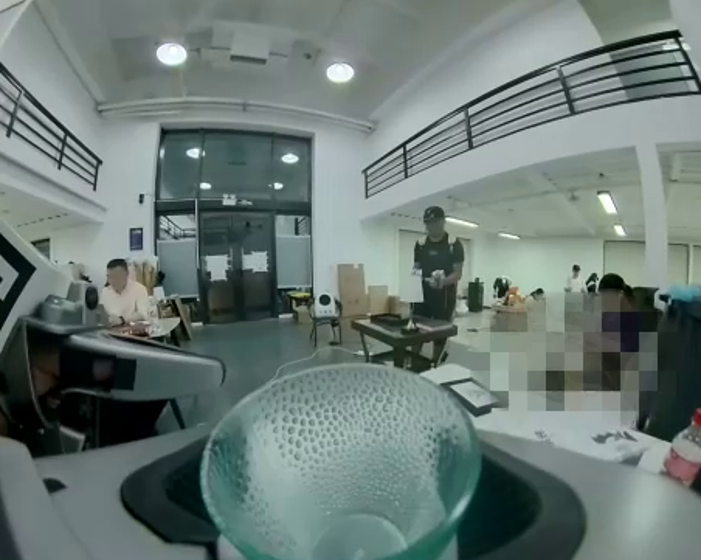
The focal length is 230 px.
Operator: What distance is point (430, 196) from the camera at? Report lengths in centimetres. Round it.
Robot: 386
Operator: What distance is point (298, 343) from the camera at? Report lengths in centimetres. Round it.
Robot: 340
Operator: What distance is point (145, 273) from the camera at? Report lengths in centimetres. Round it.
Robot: 347
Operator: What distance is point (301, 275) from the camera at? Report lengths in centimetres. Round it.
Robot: 554
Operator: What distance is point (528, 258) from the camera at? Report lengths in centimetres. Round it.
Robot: 524
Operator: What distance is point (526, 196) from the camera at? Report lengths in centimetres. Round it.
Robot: 336
